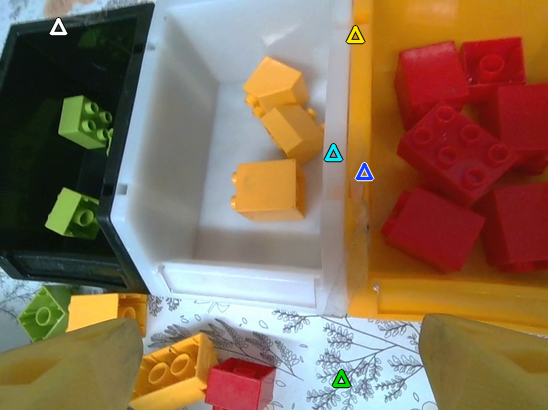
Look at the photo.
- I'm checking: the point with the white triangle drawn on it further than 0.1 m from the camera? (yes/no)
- yes
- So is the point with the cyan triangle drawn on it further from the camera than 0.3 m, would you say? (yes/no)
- no
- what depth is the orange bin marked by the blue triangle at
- 0.145 m
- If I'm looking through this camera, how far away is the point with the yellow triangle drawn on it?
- 0.164 m
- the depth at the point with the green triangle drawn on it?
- 0.200 m
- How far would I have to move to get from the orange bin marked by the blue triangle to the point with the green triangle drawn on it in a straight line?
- 0.131 m
